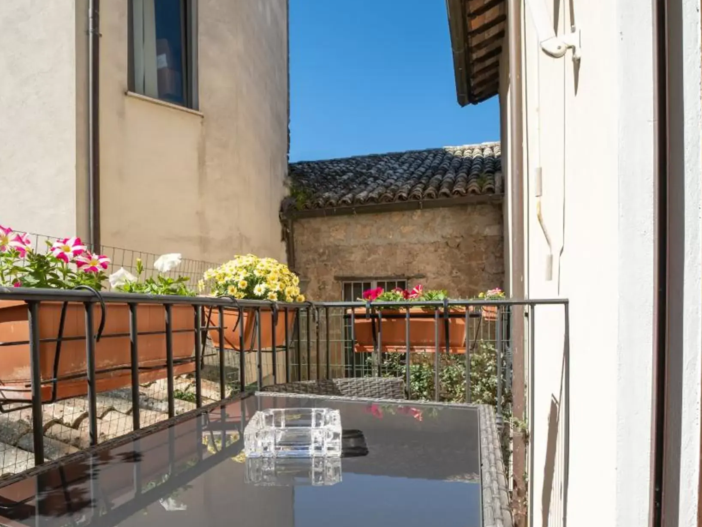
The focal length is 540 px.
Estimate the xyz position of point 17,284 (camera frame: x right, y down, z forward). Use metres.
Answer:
(-1.42, 0.09, 2.24)

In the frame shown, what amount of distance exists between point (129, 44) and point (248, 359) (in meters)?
3.21

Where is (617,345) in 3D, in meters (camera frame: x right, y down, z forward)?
(0.62, 0.20, 1.27)

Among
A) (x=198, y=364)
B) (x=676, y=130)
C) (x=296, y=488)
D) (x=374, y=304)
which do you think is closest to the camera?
(x=296, y=488)

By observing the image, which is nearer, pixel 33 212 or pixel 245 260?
pixel 245 260

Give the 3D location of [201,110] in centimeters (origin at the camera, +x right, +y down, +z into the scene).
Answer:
(-155, -155, 571)

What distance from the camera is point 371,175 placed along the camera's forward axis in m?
8.11

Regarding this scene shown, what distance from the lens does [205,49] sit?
5.78m

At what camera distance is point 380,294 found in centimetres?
614

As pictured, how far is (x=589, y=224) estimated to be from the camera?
5.57 ft

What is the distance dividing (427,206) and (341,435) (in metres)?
5.96

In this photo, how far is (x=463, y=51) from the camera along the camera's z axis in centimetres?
547

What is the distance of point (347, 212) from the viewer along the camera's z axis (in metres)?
7.16

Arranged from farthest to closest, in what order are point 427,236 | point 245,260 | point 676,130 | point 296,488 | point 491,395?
1. point 427,236
2. point 491,395
3. point 245,260
4. point 676,130
5. point 296,488

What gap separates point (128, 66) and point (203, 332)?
345 cm

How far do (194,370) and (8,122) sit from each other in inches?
130

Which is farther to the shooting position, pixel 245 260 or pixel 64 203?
pixel 64 203

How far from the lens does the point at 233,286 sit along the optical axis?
351 cm

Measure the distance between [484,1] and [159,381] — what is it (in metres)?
4.07

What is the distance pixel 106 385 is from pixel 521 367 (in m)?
2.51

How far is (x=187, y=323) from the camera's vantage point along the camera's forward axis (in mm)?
2968

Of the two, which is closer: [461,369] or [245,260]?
[245,260]

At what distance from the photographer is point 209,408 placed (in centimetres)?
153
